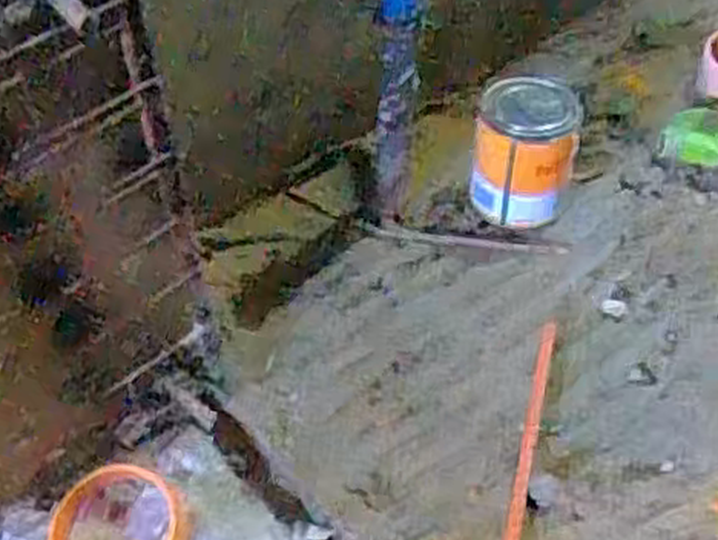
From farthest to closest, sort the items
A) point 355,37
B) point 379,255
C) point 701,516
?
point 379,255
point 355,37
point 701,516

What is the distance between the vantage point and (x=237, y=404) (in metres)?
0.706

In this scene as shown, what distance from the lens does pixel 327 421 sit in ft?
2.322

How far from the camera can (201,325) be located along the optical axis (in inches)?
27.78

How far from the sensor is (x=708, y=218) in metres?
0.808

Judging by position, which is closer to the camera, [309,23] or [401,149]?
[309,23]

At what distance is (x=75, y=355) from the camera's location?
67.2 centimetres

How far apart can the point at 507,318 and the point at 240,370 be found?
0.703 ft

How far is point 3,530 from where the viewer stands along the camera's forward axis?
25.68 inches

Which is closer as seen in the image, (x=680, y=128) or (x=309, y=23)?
(x=309, y=23)

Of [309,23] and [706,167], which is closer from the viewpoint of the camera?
[309,23]

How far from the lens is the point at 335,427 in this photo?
705 millimetres

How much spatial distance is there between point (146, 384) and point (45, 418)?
0.074 meters

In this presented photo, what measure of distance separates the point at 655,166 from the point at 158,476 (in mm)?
504

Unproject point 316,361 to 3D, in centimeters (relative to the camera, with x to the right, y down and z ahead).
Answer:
(-3.3, 7.0, 73.2)

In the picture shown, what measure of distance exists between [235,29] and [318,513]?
36.3 centimetres

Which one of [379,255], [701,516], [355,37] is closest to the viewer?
[701,516]

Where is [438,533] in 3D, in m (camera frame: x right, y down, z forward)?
(0.053, 0.178, 0.653)

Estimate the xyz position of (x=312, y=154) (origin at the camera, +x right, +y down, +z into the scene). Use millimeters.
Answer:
(-42, -104, 815)

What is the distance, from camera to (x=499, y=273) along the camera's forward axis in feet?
2.565

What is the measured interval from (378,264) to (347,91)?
14.8 cm

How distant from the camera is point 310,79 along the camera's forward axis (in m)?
0.747

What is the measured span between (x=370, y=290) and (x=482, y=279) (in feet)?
0.310
